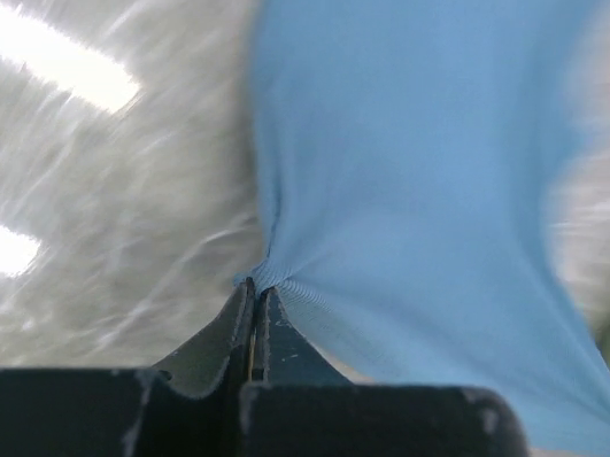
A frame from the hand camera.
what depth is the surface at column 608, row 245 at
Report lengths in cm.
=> Its depth is about 50.3 centimetres.
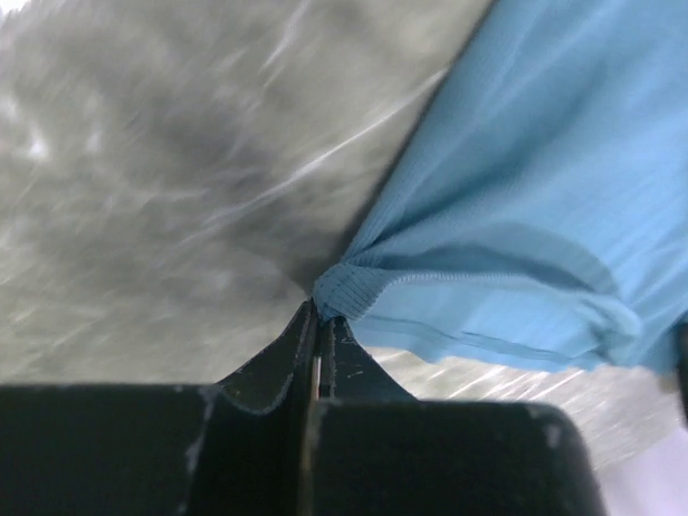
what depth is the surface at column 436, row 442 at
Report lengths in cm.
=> Its depth is about 3.2 centimetres.
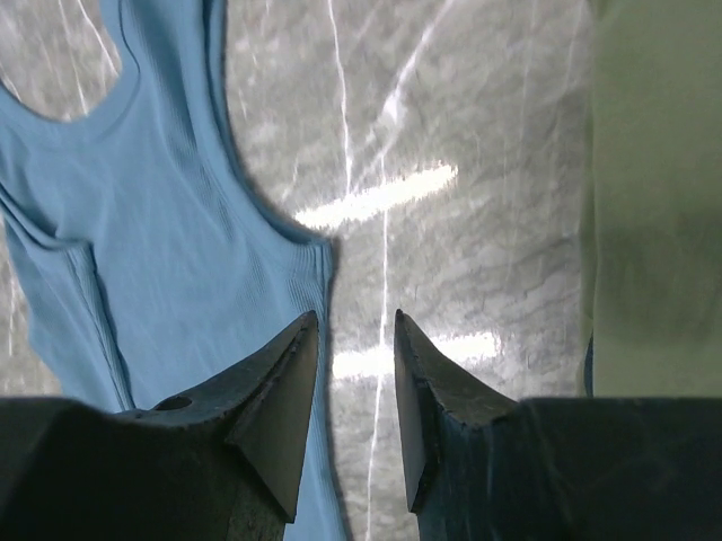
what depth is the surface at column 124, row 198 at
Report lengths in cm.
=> Its depth is about 30.4 centimetres.
